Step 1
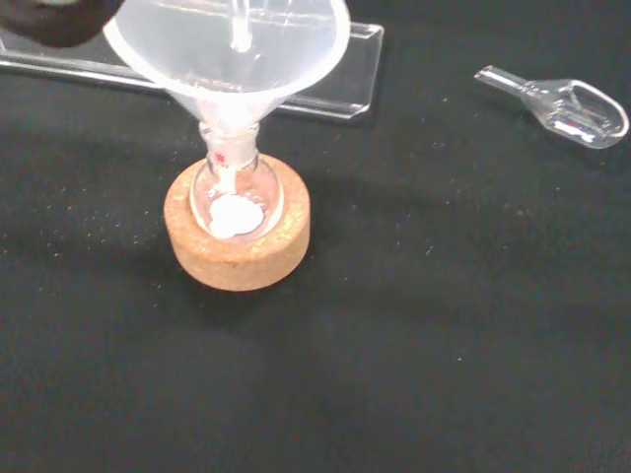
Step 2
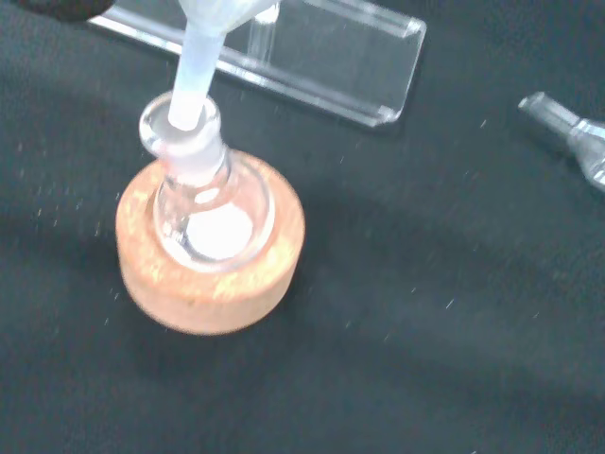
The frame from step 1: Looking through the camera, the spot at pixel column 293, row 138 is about 0.40m away.
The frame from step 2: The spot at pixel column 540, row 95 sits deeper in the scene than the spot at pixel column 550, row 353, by 0.11m.
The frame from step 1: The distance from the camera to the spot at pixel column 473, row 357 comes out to 0.32m.
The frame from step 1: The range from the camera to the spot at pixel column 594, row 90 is 0.42m.
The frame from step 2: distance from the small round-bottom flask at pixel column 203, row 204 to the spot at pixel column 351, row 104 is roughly 0.16m
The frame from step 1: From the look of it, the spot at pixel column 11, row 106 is 0.40m from the camera.
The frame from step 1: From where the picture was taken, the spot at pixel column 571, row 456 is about 0.29m away.
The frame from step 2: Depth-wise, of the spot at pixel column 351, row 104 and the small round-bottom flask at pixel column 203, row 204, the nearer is the small round-bottom flask at pixel column 203, row 204.
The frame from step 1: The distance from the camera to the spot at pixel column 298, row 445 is 0.28m.
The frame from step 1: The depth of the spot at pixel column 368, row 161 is 0.39m.
